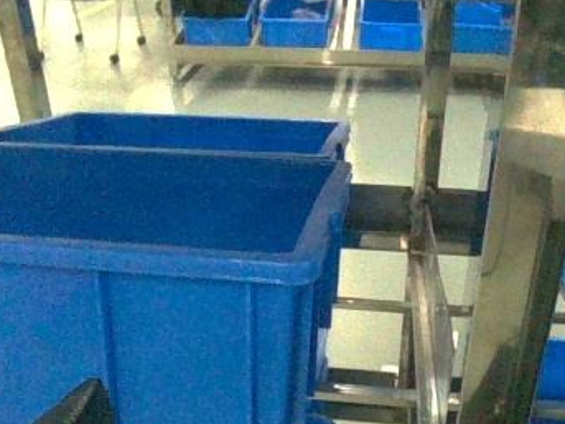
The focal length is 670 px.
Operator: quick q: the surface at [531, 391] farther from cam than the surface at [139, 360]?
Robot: no
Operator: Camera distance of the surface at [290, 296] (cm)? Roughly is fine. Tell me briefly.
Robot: It's about 42 cm away.
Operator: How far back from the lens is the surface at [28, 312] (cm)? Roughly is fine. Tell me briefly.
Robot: Around 46 cm.
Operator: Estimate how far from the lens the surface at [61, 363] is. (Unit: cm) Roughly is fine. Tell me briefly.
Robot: Looks like 47 cm.
